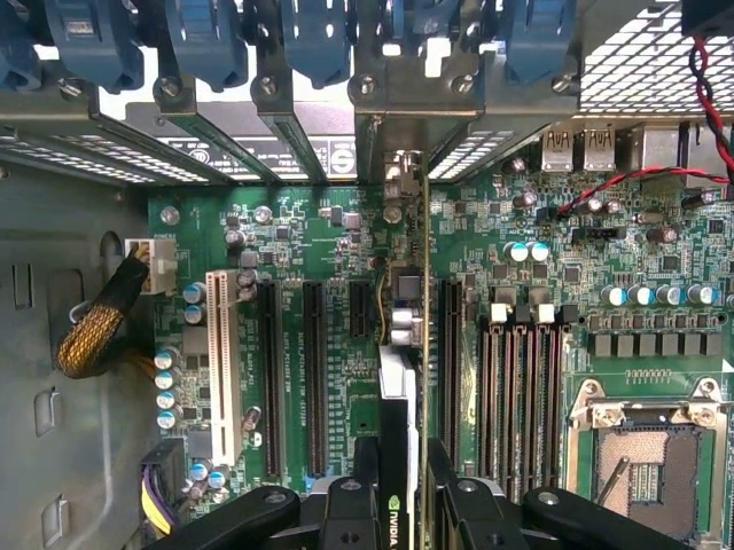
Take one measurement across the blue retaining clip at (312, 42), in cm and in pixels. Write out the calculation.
Physical size ≈ 1.2 cm
Edge pixels: (284, 46), (349, 39)
Apparent size = sqrt((349 - 284)^2 + (46 - 39)^2) = 65 px
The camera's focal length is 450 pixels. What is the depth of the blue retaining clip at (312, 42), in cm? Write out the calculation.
Distance from the camera = focal length * physical size / apparent size = 450 * 1.2 / 65 = 8.3 cm
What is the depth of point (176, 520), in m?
0.173
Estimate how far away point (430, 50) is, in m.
0.091
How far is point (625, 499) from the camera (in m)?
0.214
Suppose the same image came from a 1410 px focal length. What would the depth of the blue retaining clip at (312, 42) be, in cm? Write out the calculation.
Distance from the camera = focal length * physical size / apparent size = 1410 * 1.2 / 65 = 26.0 cm
